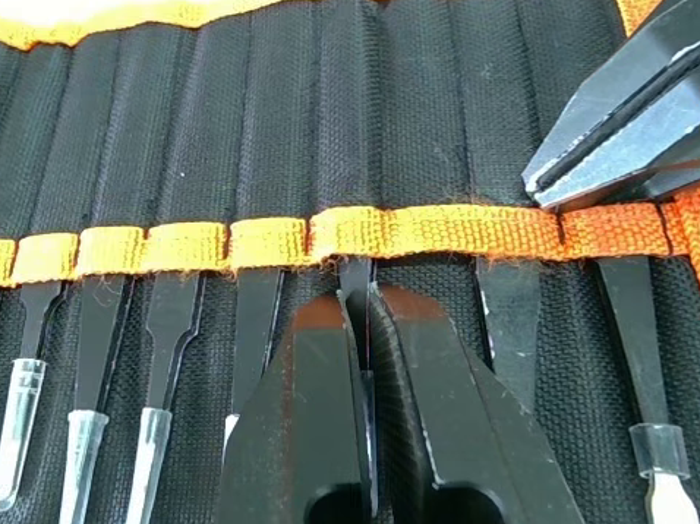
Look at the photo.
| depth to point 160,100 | 13.0 cm |
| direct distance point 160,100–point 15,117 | 3.8 cm |
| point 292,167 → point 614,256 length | 6.4 cm |
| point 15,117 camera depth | 13.3 cm |
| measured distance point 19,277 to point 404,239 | 8.0 cm |
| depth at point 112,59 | 13.8 cm |
